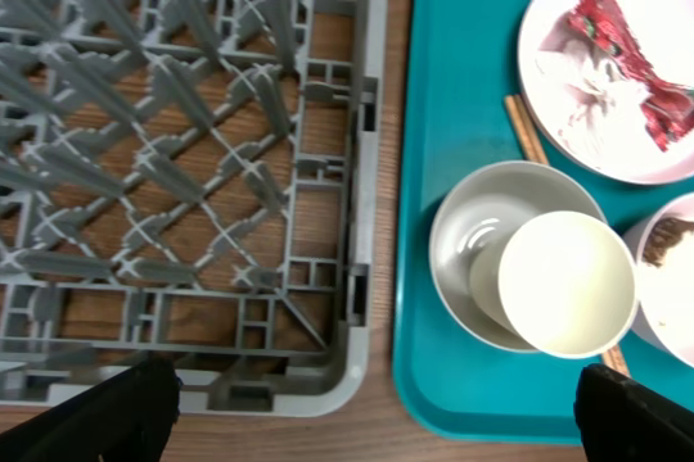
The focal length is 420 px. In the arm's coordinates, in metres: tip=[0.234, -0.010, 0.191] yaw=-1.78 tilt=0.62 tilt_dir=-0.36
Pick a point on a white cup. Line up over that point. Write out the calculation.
White cup: pixel (553, 273)
Going straight down, the gripper lands at: (353, 338)
Error right in the image ~ 0.105 m
Error up in the image ~ 0.031 m
Image right, in the arm's axes = (cos(yaw), sin(yaw)) = (cos(-1.78), sin(-1.78)) = (-0.208, -0.978)
Image up, in the arm's axes = (-sin(yaw), cos(yaw)) = (0.978, -0.208)
Move = error right * image right + error up * image up = 0.105 * (-0.208, -0.978) + 0.031 * (0.978, -0.208) = (0.008, -0.109) m
New position = tip + move = (0.234, -0.010) + (0.008, -0.109) = (0.242, -0.119) m
Distance to move = sqrt(0.008**2 + (-0.109)**2) = 0.109 m
Lined up before moving (within 0.02 m)? 0.109 >= 0.02, so no
